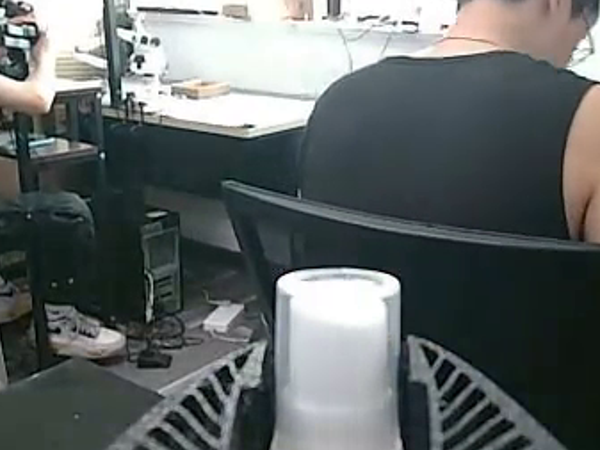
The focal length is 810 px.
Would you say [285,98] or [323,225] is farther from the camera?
[285,98]

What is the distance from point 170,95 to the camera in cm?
277.4

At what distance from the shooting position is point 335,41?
8.935 ft

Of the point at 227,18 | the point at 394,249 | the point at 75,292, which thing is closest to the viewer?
the point at 394,249

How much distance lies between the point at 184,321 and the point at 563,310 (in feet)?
6.475

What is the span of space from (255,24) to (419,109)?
7.147 feet

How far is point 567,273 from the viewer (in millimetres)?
718

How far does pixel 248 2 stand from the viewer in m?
2.963

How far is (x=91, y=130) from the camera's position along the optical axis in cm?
253.8

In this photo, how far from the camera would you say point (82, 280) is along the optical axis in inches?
94.91

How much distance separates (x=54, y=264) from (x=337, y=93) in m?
1.521

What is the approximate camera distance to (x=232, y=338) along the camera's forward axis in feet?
8.141

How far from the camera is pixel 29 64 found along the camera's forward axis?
82.48 inches

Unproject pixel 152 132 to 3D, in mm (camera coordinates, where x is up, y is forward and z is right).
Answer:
(315, 2801, -499)

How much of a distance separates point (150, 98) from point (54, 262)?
2.216ft

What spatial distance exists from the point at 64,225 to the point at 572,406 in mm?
1719

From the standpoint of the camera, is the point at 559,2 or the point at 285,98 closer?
the point at 559,2

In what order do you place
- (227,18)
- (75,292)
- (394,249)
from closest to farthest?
1. (394,249)
2. (75,292)
3. (227,18)

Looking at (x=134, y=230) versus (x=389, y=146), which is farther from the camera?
(x=134, y=230)

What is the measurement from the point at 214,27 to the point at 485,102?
240.1 centimetres

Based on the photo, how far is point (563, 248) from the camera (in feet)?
2.336

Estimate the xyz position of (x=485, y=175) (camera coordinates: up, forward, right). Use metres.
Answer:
(0.051, 0.815, 0.190)

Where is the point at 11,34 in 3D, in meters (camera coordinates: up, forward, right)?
(0.470, 2.067, -0.706)
